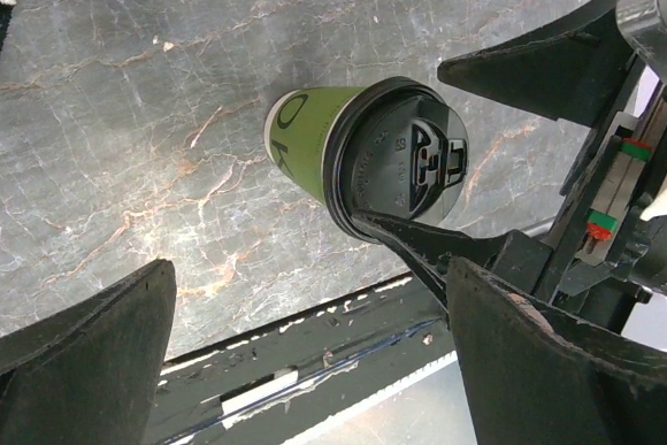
**Question:** Distance of the lid from the gripper fingertips? (in cm) Reply in plain English.
**Answer:** The distance from the fingertips to the lid is 12.5 centimeters.

